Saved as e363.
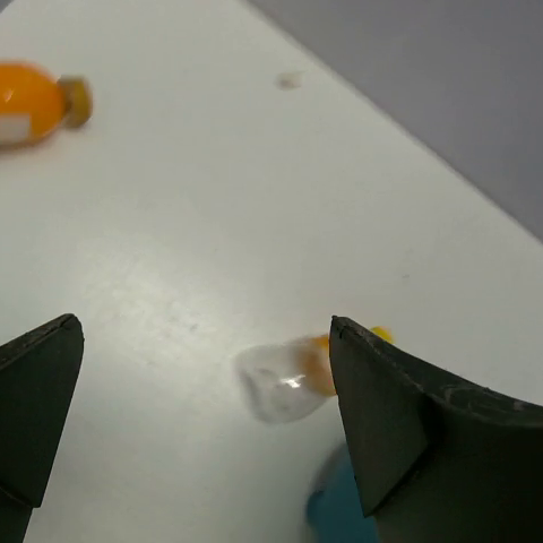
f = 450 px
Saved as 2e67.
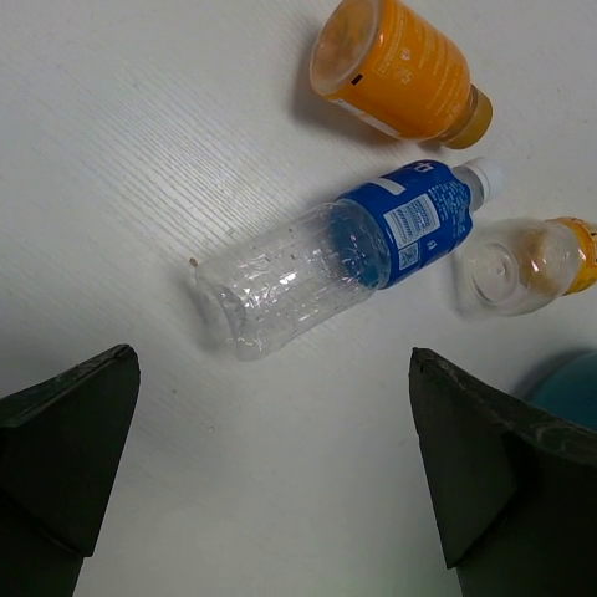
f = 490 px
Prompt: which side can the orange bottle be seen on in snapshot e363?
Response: Left.

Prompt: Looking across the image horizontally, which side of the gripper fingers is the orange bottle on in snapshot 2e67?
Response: Right.

